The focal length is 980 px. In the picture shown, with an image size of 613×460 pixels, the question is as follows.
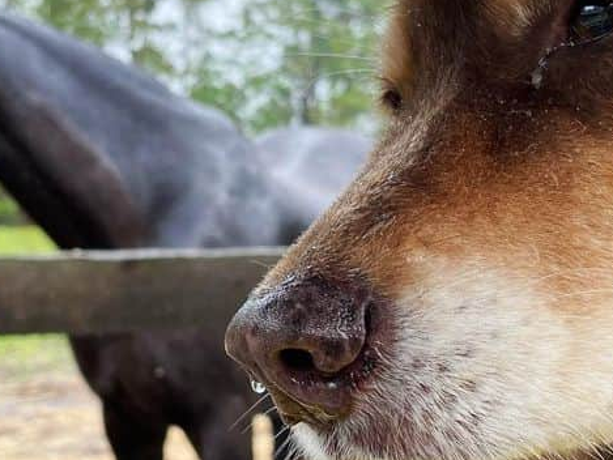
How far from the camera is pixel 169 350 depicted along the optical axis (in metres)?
3.37

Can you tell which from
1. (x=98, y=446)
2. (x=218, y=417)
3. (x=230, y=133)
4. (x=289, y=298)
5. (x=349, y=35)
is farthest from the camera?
(x=98, y=446)

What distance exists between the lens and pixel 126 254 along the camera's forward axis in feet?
8.49

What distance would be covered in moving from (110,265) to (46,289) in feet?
0.57

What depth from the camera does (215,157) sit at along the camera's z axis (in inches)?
153

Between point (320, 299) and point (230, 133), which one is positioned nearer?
point (320, 299)

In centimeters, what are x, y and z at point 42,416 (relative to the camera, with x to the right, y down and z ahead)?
(-209, 148, 769)

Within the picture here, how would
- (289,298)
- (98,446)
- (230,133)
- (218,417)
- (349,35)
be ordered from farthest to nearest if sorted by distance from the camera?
(98,446) > (230,133) > (218,417) > (349,35) > (289,298)

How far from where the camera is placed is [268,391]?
101 cm

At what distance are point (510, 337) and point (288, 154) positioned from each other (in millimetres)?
4038

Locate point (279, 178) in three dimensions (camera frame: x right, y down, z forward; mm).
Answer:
(-123, -229, 4338)

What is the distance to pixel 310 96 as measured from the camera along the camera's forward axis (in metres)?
4.29

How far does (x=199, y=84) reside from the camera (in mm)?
9847

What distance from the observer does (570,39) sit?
108 cm

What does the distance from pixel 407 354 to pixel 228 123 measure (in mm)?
3248

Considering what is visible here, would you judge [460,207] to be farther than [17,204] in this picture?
No

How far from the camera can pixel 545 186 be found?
3.33ft

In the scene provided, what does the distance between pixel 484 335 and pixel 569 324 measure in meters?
0.08

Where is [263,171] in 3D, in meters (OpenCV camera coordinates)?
(-0.18, -0.24, 4.11)

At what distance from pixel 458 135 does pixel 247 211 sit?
283cm

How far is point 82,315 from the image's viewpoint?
8.27 feet

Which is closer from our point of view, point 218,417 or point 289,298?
point 289,298

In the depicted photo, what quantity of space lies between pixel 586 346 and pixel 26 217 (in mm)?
3344
